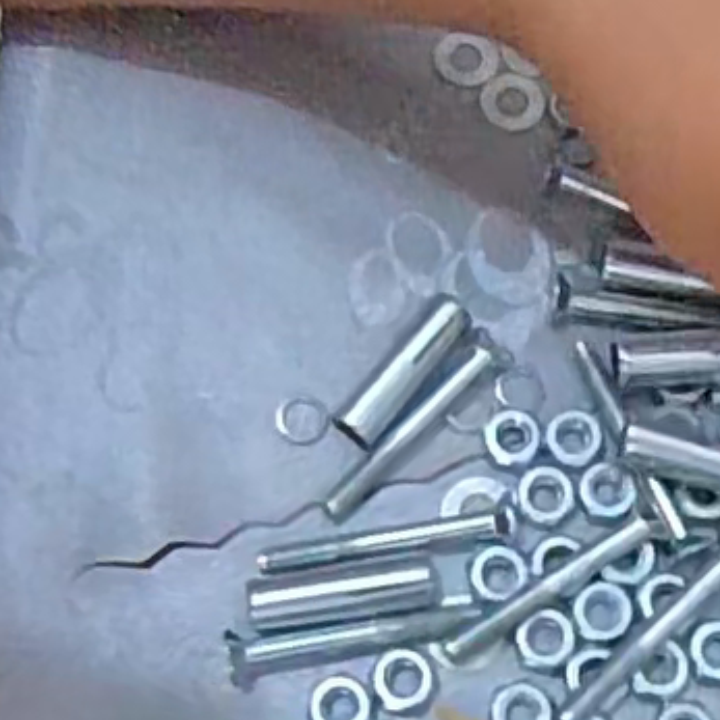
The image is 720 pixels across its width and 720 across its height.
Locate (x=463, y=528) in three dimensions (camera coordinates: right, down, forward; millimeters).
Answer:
(23, 37, 267)

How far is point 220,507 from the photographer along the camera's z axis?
10.92 inches

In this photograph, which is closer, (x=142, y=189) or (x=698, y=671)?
(x=698, y=671)

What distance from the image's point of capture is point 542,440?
0.277 metres

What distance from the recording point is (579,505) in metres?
0.272

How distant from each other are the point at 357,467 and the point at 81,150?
107mm

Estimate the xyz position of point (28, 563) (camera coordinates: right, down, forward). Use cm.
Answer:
(-7.3, 4.5, 27.6)

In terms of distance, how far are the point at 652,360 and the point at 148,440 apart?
11.6cm

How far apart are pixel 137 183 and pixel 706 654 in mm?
174

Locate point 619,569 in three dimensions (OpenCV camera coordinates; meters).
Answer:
(0.057, 0.046, 0.266)

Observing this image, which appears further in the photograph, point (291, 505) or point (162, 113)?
point (162, 113)

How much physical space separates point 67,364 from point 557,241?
4.70 inches

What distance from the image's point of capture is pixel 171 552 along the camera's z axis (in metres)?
0.273

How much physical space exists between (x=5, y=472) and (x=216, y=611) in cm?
5.9

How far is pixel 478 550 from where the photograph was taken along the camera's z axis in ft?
0.877

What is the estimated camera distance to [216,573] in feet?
0.889

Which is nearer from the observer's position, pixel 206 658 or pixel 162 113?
pixel 206 658

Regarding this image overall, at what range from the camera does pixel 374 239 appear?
0.302 m

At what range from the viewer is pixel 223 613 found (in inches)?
10.49

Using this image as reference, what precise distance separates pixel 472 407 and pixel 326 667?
0.066 meters

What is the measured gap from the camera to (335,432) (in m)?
0.280
